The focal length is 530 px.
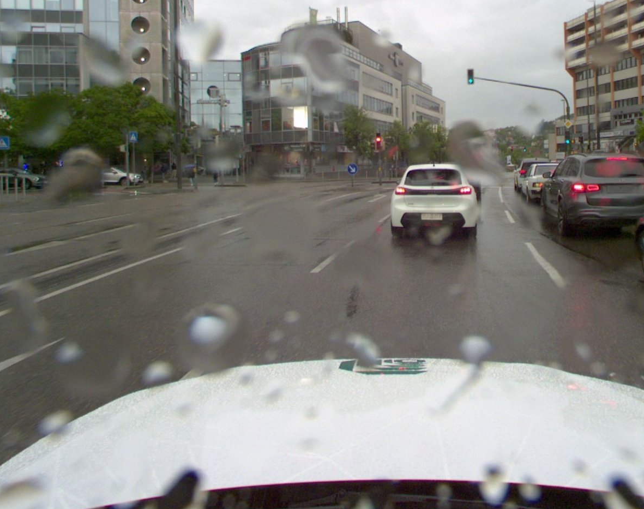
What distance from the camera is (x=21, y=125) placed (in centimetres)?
5336

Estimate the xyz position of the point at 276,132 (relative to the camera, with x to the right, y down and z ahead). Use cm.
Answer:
(-540, -1487, 6462)

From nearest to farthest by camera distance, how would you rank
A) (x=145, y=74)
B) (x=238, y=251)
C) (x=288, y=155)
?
1. (x=238, y=251)
2. (x=145, y=74)
3. (x=288, y=155)

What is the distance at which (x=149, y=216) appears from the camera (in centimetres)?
1488

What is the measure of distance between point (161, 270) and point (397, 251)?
4.39 m

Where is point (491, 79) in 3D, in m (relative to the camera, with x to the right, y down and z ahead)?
(10.58, -10.66, 30.76)

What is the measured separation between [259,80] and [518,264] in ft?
204

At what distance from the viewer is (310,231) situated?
1144 centimetres

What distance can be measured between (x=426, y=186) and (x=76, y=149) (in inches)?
2051

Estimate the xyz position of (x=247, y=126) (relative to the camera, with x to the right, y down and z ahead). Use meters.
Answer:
(-9.43, -16.48, 68.19)

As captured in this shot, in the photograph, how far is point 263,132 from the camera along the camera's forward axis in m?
65.8

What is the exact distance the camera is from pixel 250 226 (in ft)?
40.3

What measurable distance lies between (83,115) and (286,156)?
26572 mm

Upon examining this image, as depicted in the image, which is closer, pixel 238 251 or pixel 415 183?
pixel 238 251

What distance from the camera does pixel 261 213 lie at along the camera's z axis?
15.4 metres

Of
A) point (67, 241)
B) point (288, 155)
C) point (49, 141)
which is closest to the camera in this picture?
point (67, 241)

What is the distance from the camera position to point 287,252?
889cm

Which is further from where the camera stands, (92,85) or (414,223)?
(92,85)

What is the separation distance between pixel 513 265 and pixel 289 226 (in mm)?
6112

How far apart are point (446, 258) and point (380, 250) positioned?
132 cm

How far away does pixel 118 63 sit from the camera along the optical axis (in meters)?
60.2

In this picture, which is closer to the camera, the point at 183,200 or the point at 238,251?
the point at 238,251

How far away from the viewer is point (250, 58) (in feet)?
216
